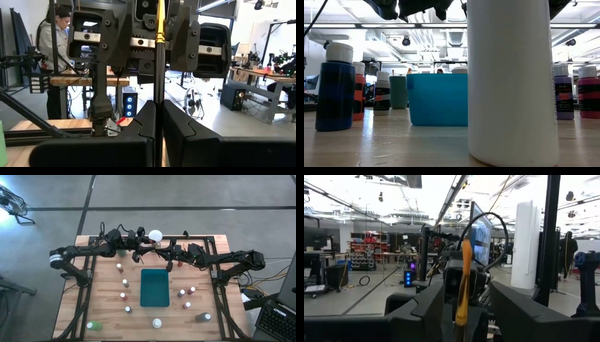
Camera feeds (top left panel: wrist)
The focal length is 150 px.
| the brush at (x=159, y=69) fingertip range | 0.028 m. |
